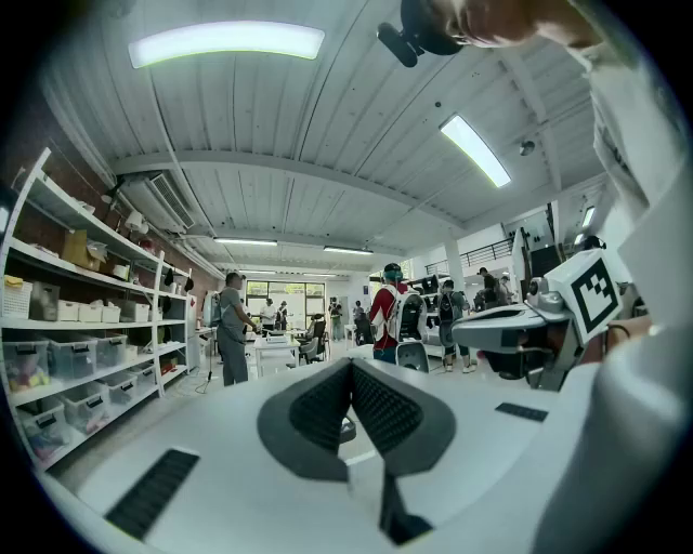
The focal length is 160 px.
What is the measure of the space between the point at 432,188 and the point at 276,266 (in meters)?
4.132

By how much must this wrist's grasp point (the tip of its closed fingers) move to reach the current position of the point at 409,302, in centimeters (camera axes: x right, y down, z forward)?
(58.0, 18.3, 127.6)

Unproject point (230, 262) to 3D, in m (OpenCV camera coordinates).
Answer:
(-3.276, -0.394, 4.122)

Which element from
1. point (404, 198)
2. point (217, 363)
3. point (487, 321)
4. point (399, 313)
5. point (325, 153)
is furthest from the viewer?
point (217, 363)

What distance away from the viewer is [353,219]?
115.04 inches

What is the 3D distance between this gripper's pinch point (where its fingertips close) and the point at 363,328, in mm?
3641

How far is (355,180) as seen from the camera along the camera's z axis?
6.109ft

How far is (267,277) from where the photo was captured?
15.248 feet

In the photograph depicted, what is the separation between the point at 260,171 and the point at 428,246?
398.4 centimetres

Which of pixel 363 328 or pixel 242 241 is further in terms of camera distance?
pixel 363 328

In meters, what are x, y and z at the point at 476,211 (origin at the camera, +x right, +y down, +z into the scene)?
(2.537, -1.236, 2.480)

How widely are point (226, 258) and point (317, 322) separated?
334.0 centimetres

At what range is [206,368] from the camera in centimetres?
248.1

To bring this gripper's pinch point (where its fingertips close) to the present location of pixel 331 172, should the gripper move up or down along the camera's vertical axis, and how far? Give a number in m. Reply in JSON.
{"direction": "up", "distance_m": 1.287}

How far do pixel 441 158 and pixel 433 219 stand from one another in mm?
1154

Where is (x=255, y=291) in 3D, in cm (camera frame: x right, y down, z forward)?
(-269.4, 47.3, 456.0)

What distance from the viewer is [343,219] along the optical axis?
2916 mm

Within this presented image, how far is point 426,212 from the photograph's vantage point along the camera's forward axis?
2.341 meters

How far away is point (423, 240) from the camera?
3.798 metres

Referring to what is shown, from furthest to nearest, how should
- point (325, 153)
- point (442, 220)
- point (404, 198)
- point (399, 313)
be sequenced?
point (442, 220), point (404, 198), point (325, 153), point (399, 313)

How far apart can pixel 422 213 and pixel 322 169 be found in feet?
5.548

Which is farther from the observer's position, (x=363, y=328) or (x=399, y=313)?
(x=363, y=328)

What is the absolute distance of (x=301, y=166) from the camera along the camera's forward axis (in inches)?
62.78

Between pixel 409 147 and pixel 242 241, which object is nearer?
pixel 409 147

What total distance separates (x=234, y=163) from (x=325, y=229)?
214.6 centimetres

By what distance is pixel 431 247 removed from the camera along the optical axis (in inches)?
151.66

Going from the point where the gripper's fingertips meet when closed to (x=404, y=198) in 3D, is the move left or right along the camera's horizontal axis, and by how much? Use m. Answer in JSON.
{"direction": "right", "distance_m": 0.879}
